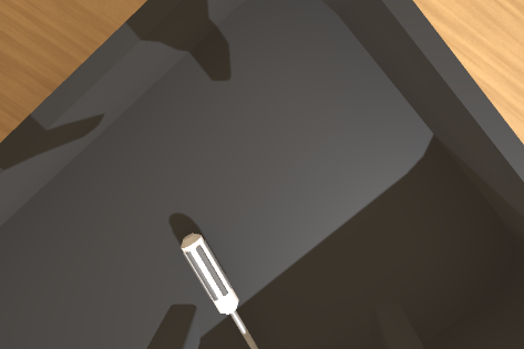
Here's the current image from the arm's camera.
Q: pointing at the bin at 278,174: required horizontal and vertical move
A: 0.1in left and 1.0in up
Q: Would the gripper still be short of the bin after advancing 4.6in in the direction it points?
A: nope
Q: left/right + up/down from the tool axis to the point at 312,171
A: 0.5in right and 1.0in up
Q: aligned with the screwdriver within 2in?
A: yep
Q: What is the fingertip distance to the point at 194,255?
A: approximately 2.8in
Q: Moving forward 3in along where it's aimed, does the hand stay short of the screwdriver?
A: nope
